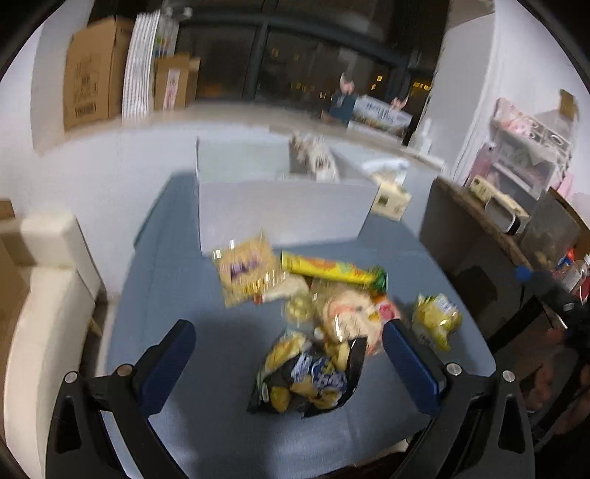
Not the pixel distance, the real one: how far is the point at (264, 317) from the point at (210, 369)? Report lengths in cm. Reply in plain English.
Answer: The actual distance between the point at (264, 317) and the point at (210, 369) is close to 9.0 centimetres.
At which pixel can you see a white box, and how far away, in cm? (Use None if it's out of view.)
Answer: (288, 209), 31.4 centimetres
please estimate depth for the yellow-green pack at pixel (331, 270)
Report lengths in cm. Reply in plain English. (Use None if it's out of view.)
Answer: From where the picture was taken, the yellow-green pack at pixel (331, 270) is about 29.2 centimetres away.
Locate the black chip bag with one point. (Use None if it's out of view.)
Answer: (309, 379)
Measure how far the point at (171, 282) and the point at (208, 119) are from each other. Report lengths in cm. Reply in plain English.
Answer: The straight-line distance between the point at (171, 282) and the point at (208, 119) is 44.3 centimetres.
